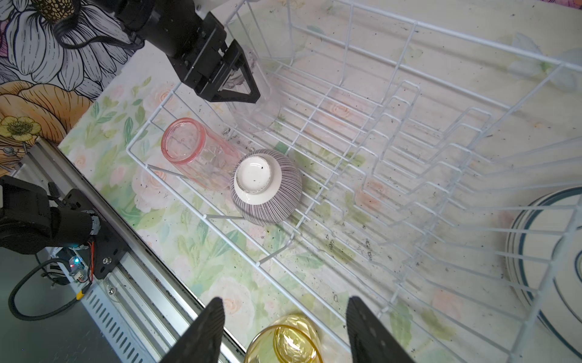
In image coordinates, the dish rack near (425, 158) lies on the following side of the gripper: right.
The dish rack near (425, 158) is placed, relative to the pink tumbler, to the right in this shot.
